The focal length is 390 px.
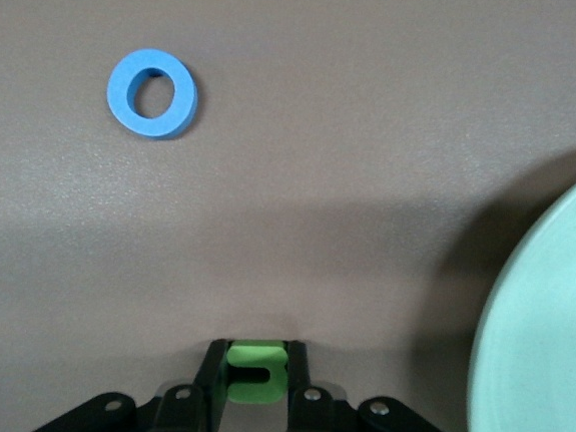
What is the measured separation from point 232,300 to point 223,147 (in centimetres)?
6.1

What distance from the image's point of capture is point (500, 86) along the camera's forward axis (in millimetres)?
154

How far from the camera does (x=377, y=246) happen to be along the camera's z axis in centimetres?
15.5

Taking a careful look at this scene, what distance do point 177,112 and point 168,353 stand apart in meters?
0.095

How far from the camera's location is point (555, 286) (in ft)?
0.491

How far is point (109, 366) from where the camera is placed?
0.154 meters

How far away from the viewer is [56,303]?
0.153m

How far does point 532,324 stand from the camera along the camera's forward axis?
0.150 meters

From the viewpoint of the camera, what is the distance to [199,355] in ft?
0.508

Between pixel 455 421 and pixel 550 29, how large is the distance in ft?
0.527

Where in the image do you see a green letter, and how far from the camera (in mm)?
[255, 372], 153 mm

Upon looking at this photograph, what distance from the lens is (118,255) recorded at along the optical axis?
153mm

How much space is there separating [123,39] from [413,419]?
0.165m

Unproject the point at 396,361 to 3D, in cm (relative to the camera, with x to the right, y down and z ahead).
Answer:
(4.4, 5.9, 15.6)

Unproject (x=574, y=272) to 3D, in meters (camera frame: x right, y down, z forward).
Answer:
(0.111, 0.022, 0.150)
